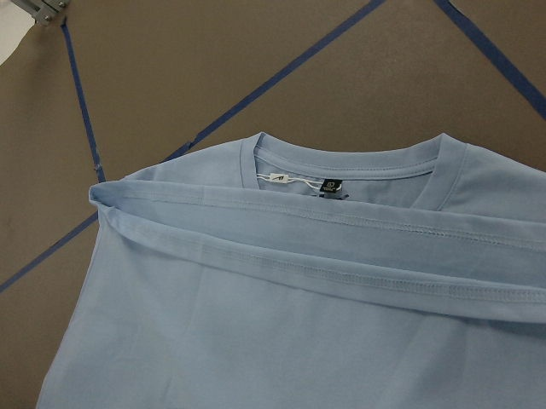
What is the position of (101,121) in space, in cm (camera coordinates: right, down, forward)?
(-21.8, -10.4, 50.0)

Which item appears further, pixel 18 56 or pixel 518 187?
pixel 18 56

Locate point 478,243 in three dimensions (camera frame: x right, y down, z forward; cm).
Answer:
(14.0, 2.8, 27.0)

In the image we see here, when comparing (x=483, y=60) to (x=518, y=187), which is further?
(x=483, y=60)

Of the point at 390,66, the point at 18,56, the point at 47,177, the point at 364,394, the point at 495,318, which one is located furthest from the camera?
the point at 18,56

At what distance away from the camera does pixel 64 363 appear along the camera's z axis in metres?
0.42

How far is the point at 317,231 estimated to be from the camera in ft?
1.07

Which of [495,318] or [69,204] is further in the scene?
[69,204]

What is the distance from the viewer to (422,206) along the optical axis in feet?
0.96

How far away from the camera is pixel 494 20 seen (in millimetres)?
303

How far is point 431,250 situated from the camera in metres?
0.28

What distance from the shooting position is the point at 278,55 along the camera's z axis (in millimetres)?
394

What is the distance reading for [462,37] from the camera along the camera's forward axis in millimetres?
312

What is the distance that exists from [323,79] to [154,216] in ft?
0.72

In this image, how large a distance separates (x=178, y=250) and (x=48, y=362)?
20.7cm

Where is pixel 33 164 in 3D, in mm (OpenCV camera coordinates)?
(-334, -55, 548)

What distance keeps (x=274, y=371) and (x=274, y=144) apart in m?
0.20

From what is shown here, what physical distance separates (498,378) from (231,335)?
199mm

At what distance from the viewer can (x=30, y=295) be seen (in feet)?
1.57

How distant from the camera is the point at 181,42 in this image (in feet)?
1.53

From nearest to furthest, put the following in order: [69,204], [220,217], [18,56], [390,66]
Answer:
[390,66] → [220,217] → [69,204] → [18,56]

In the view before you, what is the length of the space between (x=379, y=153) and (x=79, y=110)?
1.356ft

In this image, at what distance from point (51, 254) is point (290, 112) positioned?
33.9 cm
